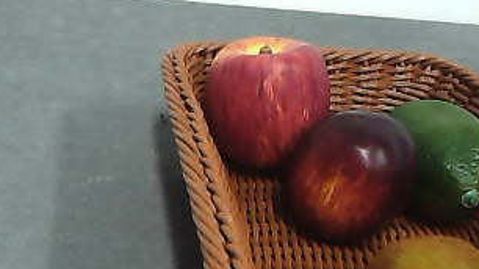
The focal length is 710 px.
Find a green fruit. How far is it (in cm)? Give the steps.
Pixel: (459, 152)
Endpoints: (439, 100), (462, 219)
Span in the image = sqrt((462 - 439)^2 + (219 - 100)^2) = 121 px
Physical span: about 6.5 cm
Depth = focal length * physical span / span in the image = 710 * 6.5 / 121 = 38.1 cm
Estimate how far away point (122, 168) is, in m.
0.415
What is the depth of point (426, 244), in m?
0.275
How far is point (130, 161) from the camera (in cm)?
42.1
